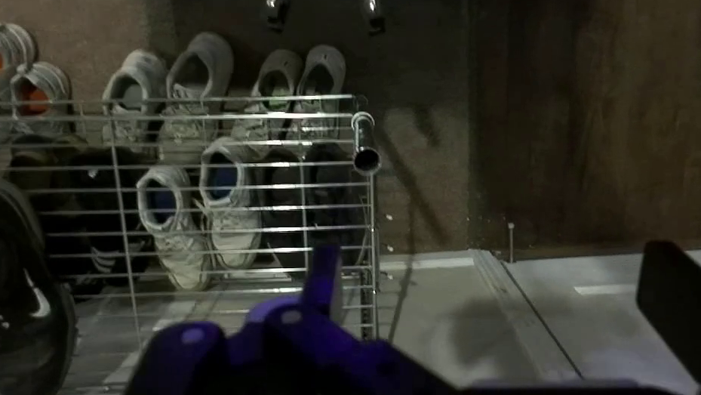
By my estimate, the spot at x=521, y=104 is 1.45 metres from the camera.
The spot at x=484, y=176 sits 1.50 metres from the camera.
A straight line from the spot at x=521, y=104 to the spot at x=67, y=17 would be 1.14 metres long.
From the viewpoint of this photo, the spot at x=527, y=98 is 1.45 metres away.
